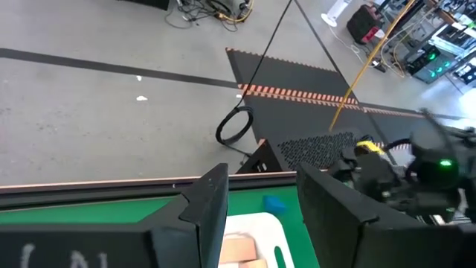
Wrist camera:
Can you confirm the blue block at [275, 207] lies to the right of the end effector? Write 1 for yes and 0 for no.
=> 1
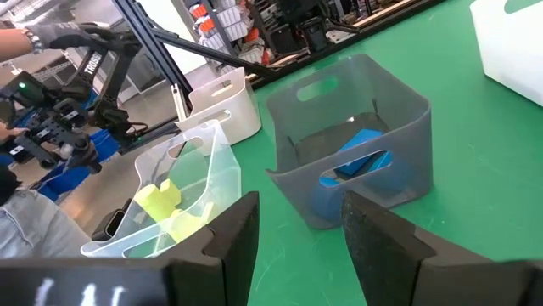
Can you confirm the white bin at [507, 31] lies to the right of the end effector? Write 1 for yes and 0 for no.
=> 1
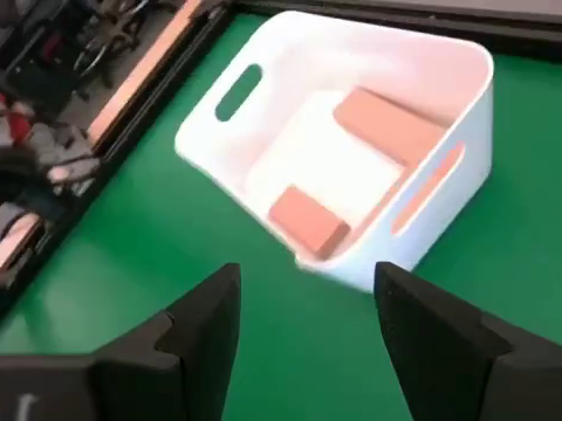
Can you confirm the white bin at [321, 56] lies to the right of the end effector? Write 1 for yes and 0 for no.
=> 1
